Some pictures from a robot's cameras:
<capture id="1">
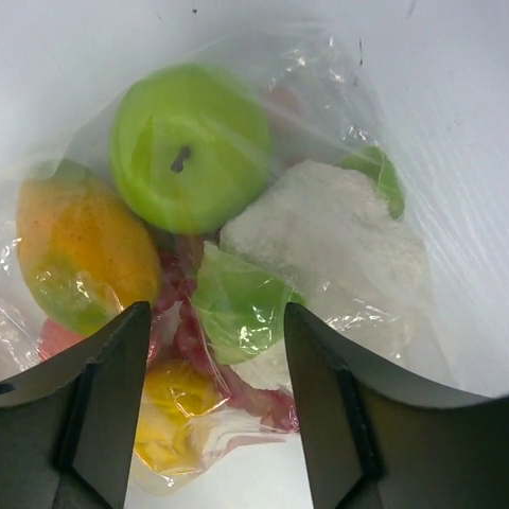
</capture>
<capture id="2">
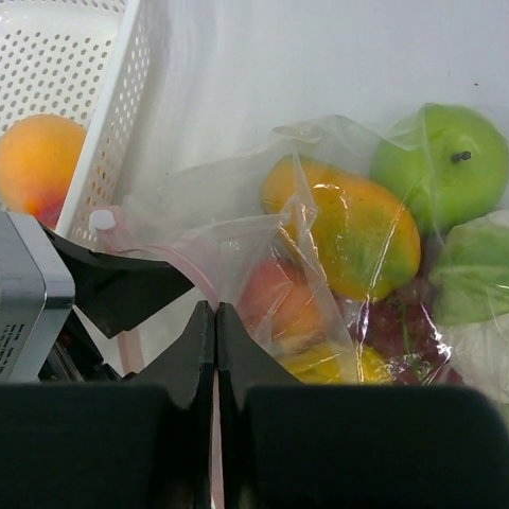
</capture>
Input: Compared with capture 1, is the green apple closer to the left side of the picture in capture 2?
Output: No
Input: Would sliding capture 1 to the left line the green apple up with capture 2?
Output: No
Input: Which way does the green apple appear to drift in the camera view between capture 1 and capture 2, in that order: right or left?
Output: Right
